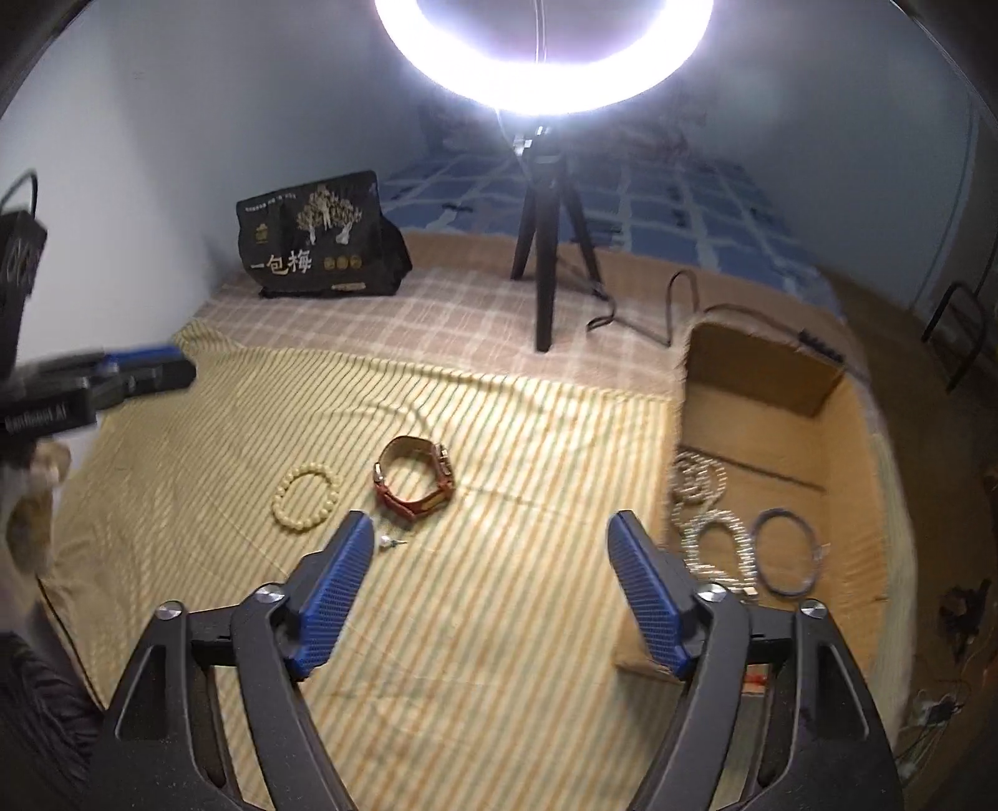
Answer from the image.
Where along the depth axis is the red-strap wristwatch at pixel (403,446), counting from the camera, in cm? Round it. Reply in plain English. In camera coordinates, the red-strap wristwatch at pixel (403,446) has a depth of 29 centimeters.
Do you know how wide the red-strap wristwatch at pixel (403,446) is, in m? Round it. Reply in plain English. To grasp the red-strap wristwatch at pixel (403,446), the gripper must open about 0.06 meters.
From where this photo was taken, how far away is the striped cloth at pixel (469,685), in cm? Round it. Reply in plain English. Relative to the camera, the striped cloth at pixel (469,685) sits at a depth of 19 centimeters.
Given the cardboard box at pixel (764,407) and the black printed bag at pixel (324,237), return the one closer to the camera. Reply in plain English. The nearer to the camera, of the cardboard box at pixel (764,407) and the black printed bag at pixel (324,237), is the cardboard box.
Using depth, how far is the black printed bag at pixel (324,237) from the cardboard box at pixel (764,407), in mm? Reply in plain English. The real-world distance between the black printed bag at pixel (324,237) and the cardboard box at pixel (764,407) is approximately 504 millimeters.
